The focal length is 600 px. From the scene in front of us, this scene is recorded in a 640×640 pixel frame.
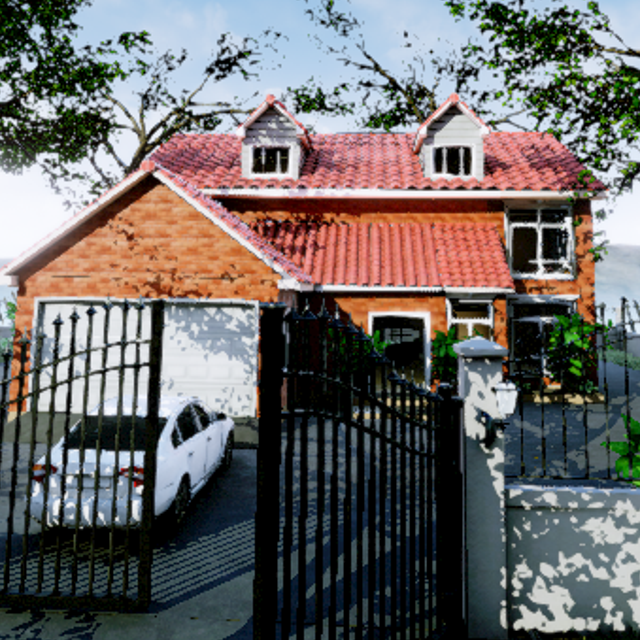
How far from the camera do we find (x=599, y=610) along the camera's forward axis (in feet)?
19.6

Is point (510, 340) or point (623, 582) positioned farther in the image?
point (510, 340)

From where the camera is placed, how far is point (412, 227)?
754 inches

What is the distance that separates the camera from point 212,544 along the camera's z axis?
792 centimetres

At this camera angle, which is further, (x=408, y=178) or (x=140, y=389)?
(x=408, y=178)

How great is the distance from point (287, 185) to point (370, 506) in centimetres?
1596

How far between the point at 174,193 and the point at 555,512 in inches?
419

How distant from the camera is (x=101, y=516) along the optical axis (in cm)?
745

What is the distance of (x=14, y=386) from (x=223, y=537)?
838 cm

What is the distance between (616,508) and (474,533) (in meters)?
1.34

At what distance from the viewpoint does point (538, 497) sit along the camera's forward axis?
19.5ft

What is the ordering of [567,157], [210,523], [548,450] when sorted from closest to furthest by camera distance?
[210,523]
[548,450]
[567,157]

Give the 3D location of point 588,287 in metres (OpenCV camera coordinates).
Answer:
(8.44, -1.14, 18.87)

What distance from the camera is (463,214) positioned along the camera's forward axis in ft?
62.6

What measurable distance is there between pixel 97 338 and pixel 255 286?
12.6ft

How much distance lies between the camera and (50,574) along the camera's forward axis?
280 inches

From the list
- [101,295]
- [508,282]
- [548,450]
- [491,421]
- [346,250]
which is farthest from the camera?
[346,250]

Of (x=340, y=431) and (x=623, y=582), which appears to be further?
(x=340, y=431)

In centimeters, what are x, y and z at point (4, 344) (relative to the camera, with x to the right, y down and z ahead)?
(-1413, 82, 2807)

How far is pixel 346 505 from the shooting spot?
14.4ft

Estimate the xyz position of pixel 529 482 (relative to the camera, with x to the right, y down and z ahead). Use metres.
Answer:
(3.48, 2.56, 10.50)

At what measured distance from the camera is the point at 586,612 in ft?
19.6

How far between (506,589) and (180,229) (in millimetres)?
10222
